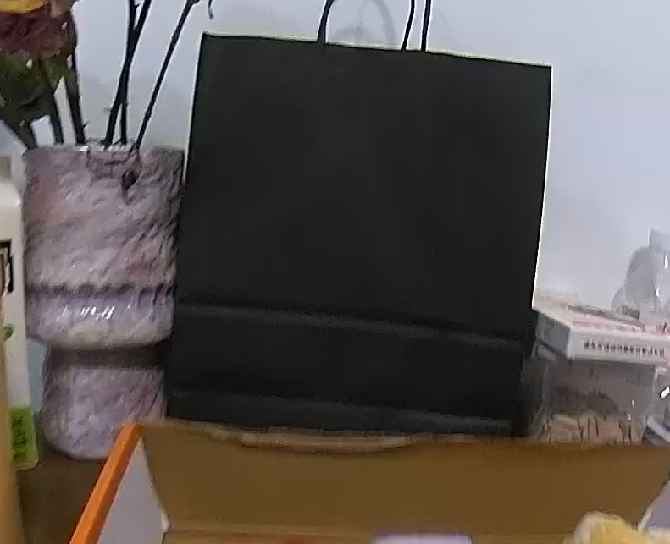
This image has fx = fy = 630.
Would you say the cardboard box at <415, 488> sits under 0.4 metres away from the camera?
Yes

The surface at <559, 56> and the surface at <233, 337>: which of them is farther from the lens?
The surface at <559, 56>

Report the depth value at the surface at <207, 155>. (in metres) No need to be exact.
~0.43 metres

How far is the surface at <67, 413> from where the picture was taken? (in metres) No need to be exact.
~0.44 metres

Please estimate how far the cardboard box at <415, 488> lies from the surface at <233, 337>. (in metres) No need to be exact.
~0.18 metres

